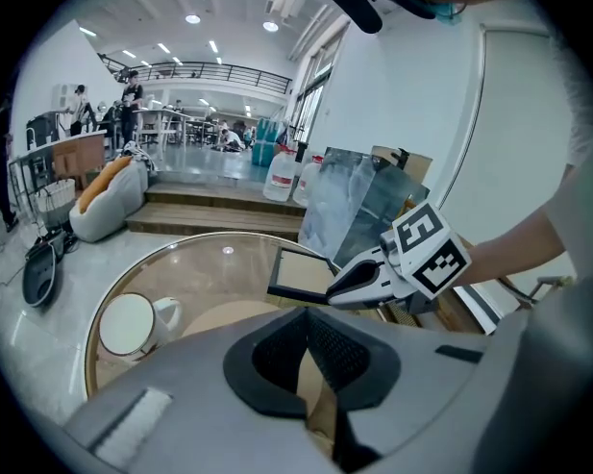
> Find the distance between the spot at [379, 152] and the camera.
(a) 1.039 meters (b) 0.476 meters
a
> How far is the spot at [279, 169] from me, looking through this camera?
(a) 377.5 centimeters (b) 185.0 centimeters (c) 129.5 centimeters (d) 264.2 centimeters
c
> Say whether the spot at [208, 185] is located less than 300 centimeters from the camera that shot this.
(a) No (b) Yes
b
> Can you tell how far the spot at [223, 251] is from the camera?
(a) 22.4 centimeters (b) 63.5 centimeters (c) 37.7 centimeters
c
